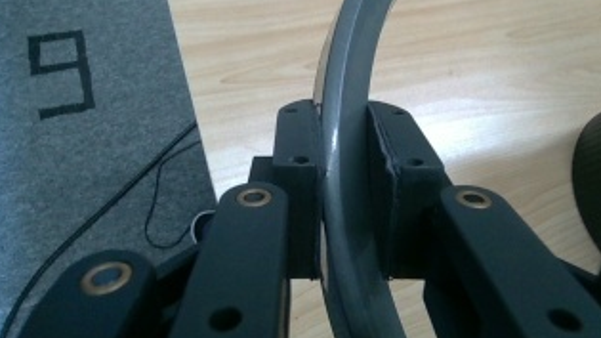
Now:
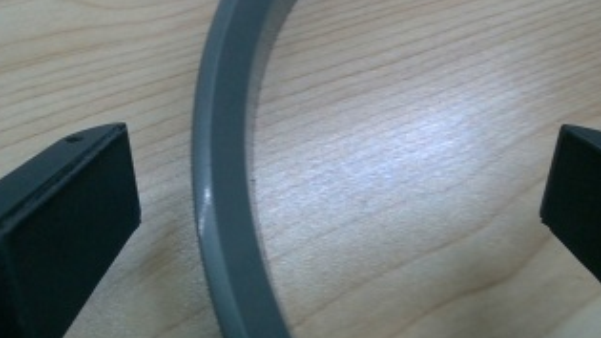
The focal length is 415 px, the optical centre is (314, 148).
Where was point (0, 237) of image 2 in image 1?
on the gripper
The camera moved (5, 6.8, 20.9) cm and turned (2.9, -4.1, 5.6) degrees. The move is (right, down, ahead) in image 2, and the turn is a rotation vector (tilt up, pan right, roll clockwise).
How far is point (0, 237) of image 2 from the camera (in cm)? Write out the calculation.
Same point in image 1: it moves with the camera, so can't triangulate
Estimated depth ≈ 5.3 cm
